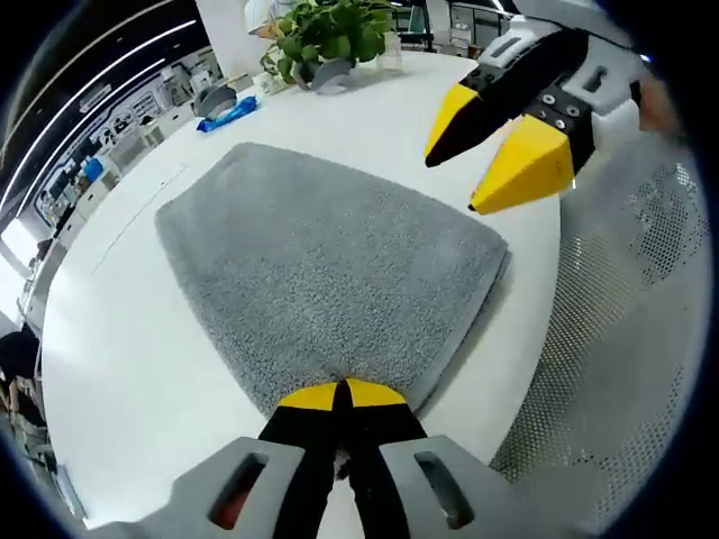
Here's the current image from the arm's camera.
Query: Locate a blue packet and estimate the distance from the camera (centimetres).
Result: 225,112, 44 cm
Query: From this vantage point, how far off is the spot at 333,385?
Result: The camera is 10 cm from the spot at 333,385.
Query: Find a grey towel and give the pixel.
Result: 326,258
